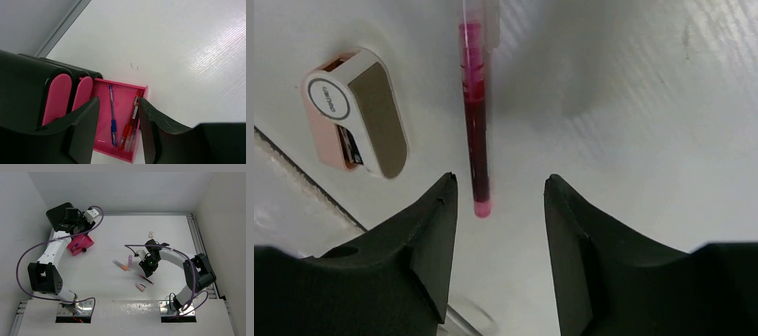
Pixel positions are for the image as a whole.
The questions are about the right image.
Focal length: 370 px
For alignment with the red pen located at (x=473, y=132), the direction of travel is left.
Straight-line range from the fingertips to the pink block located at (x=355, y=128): 7.0 centimeters.
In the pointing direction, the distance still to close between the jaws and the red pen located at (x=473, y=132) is 3.0 centimeters.
